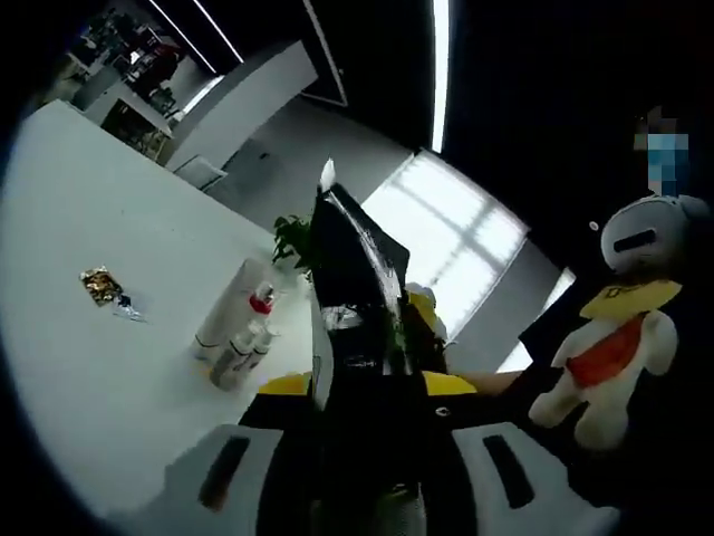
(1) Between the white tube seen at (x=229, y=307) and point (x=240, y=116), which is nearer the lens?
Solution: the white tube seen at (x=229, y=307)
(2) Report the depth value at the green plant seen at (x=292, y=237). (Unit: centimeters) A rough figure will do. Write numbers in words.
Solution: one hundred seven centimetres
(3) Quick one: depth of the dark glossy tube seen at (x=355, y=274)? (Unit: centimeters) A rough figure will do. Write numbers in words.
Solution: ten centimetres
